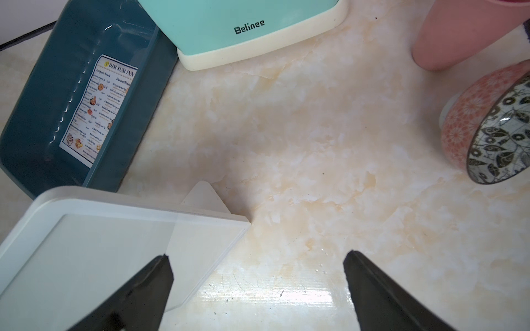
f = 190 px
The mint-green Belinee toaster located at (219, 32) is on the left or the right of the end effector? left
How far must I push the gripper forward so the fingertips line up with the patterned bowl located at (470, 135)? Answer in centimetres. 10.1cm
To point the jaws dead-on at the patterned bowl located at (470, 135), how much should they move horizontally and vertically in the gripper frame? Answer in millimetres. 193mm to the right, 30mm up
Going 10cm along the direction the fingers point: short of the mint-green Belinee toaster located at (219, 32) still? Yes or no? yes
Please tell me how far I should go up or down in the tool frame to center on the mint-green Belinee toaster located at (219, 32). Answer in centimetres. 12.2cm up
